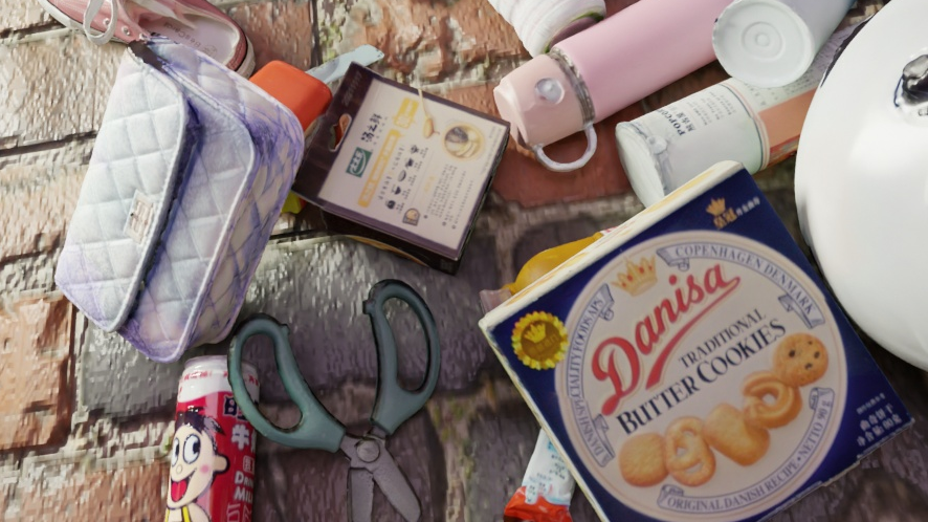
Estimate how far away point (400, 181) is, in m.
0.662
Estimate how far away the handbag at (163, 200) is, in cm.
64.2
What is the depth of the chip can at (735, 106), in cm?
66.6
